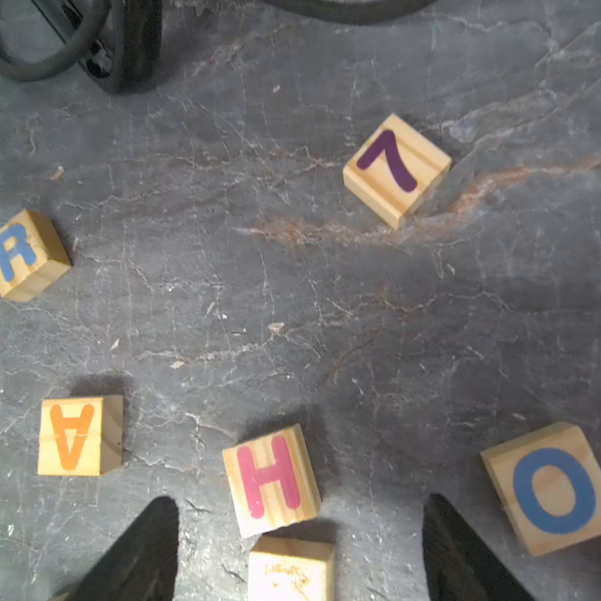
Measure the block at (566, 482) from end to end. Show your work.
Real size ≈ 3.1 cm
Edge pixels: (506, 510), (599, 467)
Apparent size = sqrt((599 - 506)^2 + (510 - 467)^2) = 102 px
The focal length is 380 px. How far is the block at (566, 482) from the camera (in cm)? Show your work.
Distance from the camera = focal length * real size / apparent size = 380 * 3.1 / 102 = 11.5 cm
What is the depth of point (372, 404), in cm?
15.2
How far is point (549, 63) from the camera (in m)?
0.158
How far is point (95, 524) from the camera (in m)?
0.169
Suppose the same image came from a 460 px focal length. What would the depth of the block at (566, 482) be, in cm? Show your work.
Distance from the camera = focal length * real size / apparent size = 460 * 3.1 / 102 = 14.0 cm
